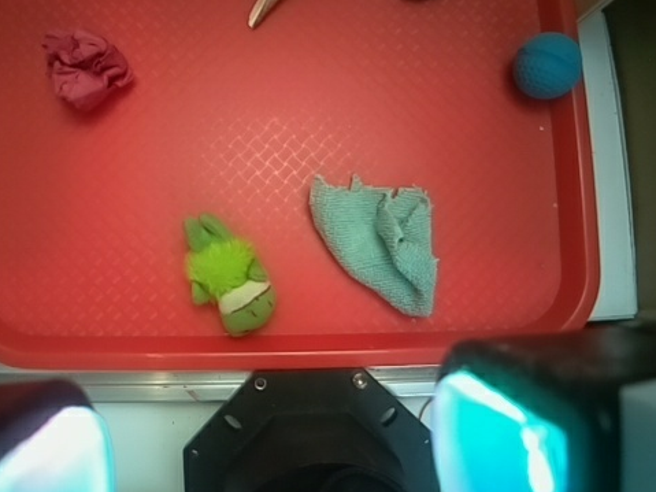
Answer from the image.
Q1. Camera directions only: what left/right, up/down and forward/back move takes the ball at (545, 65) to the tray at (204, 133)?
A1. 21.0 centimetres left; 3.7 centimetres down; 2.8 centimetres forward.

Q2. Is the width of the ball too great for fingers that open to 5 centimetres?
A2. No.

